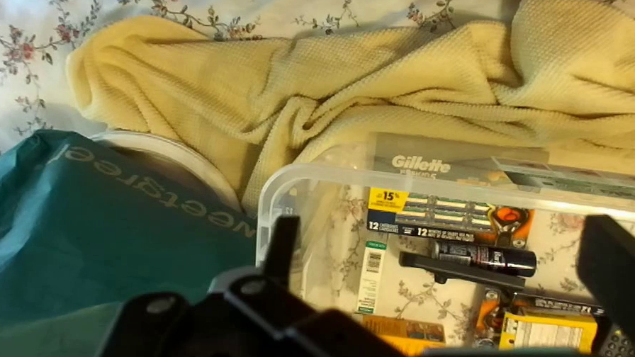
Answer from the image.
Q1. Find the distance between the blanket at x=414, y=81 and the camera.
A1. roughly 55.9 cm

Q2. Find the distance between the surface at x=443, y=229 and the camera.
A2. roughly 64.8 cm

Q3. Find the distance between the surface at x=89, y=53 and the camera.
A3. roughly 61.2 cm

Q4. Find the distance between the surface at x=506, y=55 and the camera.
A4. roughly 54.9 cm

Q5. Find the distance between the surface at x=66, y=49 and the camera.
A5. roughly 65.2 cm

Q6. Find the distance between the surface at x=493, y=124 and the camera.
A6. roughly 56.0 cm

